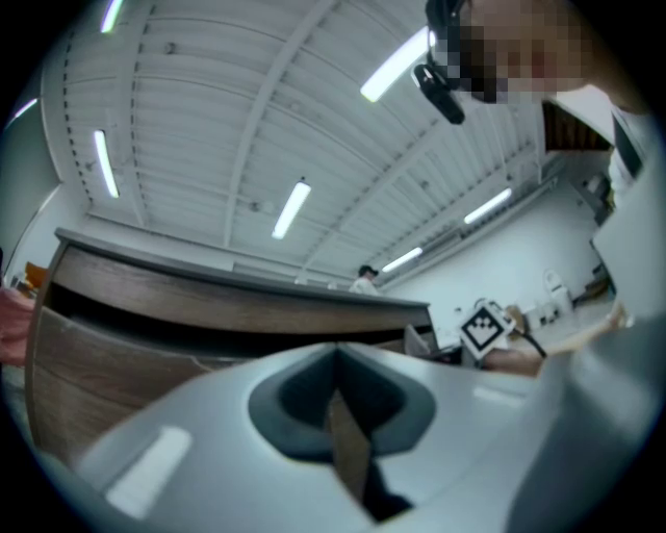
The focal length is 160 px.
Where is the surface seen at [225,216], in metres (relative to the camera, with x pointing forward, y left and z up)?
(2.442, 1.973, 0.927)

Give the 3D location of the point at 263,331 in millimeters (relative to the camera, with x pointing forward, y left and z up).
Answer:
(163, 80, -74)

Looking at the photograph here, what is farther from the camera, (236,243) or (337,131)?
(236,243)

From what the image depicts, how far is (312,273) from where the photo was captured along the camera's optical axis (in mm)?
4160

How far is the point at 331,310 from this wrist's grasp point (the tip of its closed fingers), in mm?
122

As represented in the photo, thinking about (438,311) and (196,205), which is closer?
(196,205)

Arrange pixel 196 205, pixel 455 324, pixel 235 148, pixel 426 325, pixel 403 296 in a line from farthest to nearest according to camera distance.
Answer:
1. pixel 403 296
2. pixel 455 324
3. pixel 196 205
4. pixel 235 148
5. pixel 426 325

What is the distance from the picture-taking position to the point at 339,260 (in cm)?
419.0

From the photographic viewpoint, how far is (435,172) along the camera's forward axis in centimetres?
207.1

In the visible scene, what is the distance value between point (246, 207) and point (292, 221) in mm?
867

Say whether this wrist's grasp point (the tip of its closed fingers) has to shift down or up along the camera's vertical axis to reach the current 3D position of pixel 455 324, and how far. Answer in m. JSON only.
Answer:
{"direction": "down", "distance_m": 1.433}

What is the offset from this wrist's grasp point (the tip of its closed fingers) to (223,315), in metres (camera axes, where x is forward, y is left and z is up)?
(0.034, 0.127, 0.000)

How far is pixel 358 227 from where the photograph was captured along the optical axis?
124.22 inches

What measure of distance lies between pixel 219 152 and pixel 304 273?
10.206 feet

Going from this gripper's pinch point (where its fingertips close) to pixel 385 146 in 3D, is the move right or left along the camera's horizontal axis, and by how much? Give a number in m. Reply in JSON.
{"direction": "right", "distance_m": 0.688}

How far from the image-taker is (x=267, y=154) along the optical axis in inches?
66.90

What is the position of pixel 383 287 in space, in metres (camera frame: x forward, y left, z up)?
(5.281, -1.728, -0.733)

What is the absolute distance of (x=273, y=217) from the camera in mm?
2662

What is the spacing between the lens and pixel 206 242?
2.68m

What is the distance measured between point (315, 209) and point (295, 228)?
618 millimetres

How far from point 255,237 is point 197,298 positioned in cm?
335.7

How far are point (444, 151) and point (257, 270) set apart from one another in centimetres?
423.4

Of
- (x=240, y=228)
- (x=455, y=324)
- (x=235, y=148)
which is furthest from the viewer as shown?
(x=455, y=324)

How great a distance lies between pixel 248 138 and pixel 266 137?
0.837ft

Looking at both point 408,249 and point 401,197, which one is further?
point 408,249

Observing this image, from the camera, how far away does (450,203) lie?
104.41 inches

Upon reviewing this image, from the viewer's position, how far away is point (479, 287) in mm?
3039
